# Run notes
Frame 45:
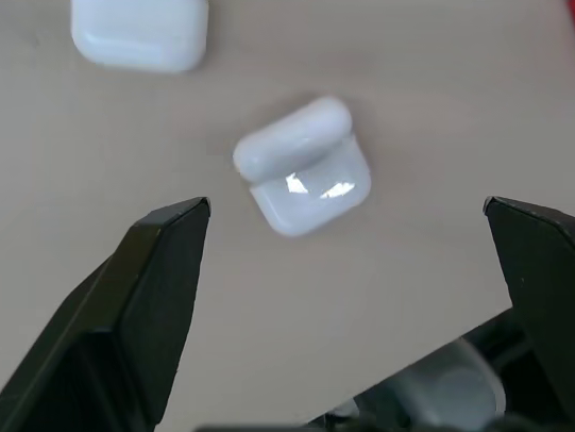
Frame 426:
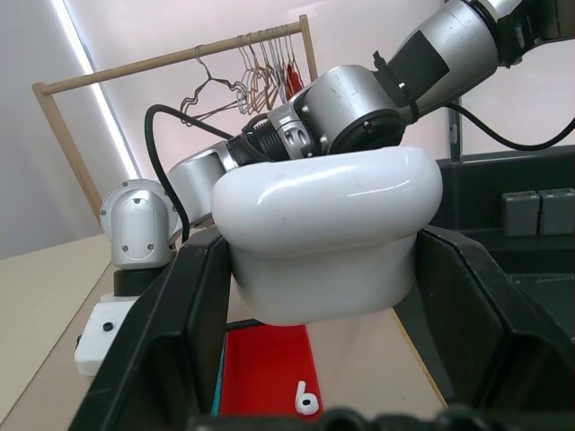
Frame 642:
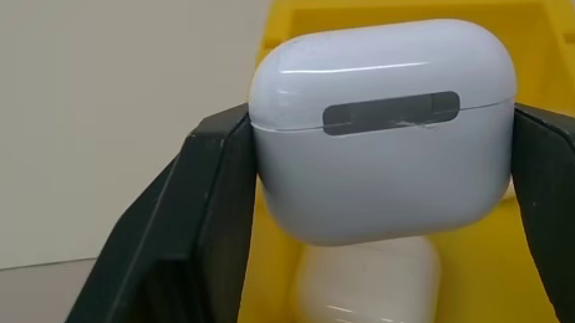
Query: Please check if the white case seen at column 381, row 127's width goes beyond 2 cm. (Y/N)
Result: Y.
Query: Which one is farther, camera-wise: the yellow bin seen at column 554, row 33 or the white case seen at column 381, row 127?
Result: The yellow bin is further.
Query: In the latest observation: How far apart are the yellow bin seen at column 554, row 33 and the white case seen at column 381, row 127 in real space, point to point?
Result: About 10.9 cm apart.
